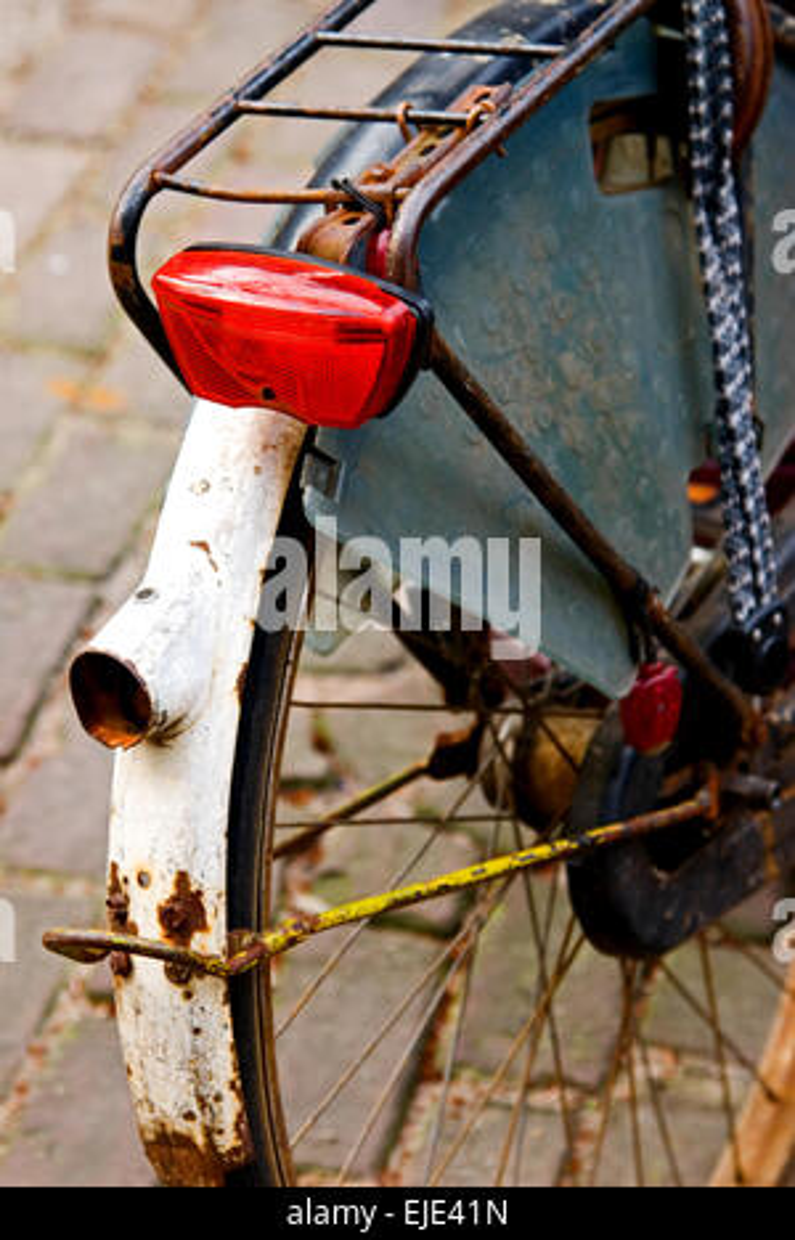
Is the gap between the camera and the spot at (319, 396) smaller than 1800 mm? Return a boolean. -> True
If I'm looking through this camera, how far away is the white painted fender near (194, 780), in mm? Digits only. -> 1081
please estimate depth for the spot at (671, 345)
Measure in mm. Digits only. -> 1236
Give me the depth of the rusty metal bar near (374, 904). Measure in mm. Digits only. -> 1104
Depth ordering question: the red reflector lens near (287, 335) in front of the spot at (507, 960) relative to the camera? Return a boolean. -> True
Say the depth of the spot at (369, 976). Measure in mm. Digits only. -> 1633
